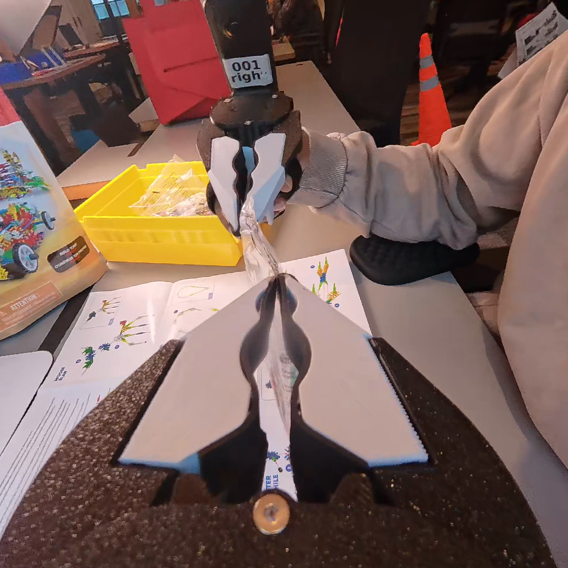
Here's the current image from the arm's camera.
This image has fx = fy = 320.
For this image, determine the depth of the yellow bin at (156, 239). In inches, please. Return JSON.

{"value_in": 21.0}

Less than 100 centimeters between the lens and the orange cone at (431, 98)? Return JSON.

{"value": false}

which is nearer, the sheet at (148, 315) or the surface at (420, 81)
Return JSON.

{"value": "sheet at (148, 315)"}

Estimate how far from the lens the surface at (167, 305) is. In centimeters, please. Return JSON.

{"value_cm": 48.9}

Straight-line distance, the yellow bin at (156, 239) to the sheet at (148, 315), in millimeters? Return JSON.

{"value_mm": 133}

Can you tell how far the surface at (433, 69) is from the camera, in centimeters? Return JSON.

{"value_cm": 217.0}

